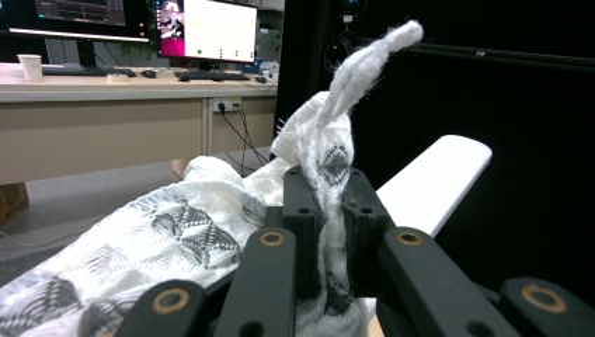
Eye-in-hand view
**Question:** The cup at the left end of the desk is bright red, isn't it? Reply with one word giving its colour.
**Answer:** White.

**Question:** Quick one: the long desk at pixel (105, 127) nearer the lens than the surface at (265, 63)? Write 1 for yes and 0 for no.
**Answer:** 1

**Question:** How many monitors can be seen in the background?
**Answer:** Two monitors.

**Question:** How far does the surface at (160, 100) lie from the point of view of this shot? Roughly is fine.
**Answer:** ~1.5 meters

**Question:** Along the viewing direction, how far away is the surface at (191, 49)? Roughly is fine.
**Answer:** ~1.9 meters

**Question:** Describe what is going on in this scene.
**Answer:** A dark gripper is pinching a white cloth with a grey geometric pattern, and a twisted end of the cloth sticks up above the jaws. Behind it is a desk with computer screens, keyboards and a cup. The right side of the background is mostly black.

**Question:** Can you tell how far the surface at (483, 216) is from the camera? Roughly is fine.
**Answer:** ~1.1 meters

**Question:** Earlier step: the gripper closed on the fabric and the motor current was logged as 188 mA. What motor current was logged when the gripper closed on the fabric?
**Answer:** The logged motor current was 188 mA.

